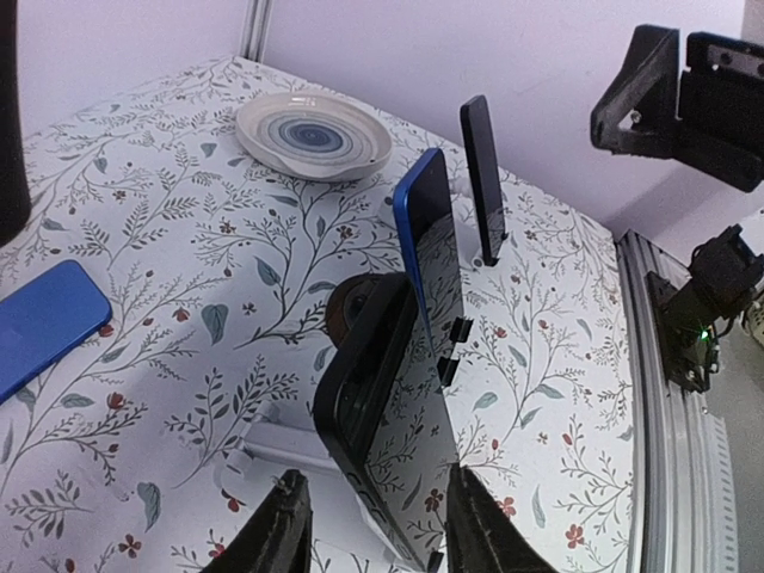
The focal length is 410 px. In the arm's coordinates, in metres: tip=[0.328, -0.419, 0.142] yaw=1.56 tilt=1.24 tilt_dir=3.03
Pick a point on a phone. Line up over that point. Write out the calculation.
Phone: at (475, 118)
Going straight down, the gripper lands at: (307, 546)
Error right in the image ≈ 0.081 m
Error up in the image ≈ 0.280 m
Image right, in the arm's axes = (cos(yaw), sin(yaw)) = (cos(1.56), sin(1.56)) = (0.011, 1.000)
Image up, in the arm's axes = (-sin(yaw), cos(yaw)) = (-1.000, 0.011)
Move = error right × image right + error up × image up = 0.081 × (0.011, 1.000) + 0.280 × (-1.000, 0.011) = (-0.279, 0.084) m
Goal = tip + move = (0.328, -0.419) + (-0.279, 0.084) = (0.049, -0.335) m
Distance to move = √((-0.279)² + 0.084²) = 0.291 m
Already lined up (within 0.02 m)? 0.291 ≥ 0.02, so no
